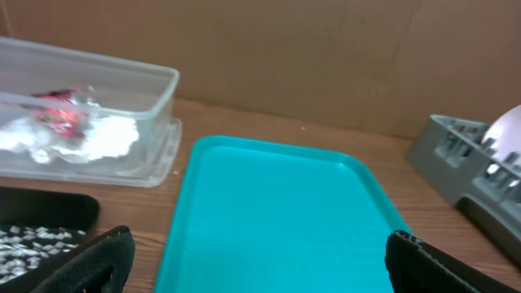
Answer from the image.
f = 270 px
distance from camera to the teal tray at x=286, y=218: 13.5 inches
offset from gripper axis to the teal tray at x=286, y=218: 1.3 inches to the right, 6.4 inches down
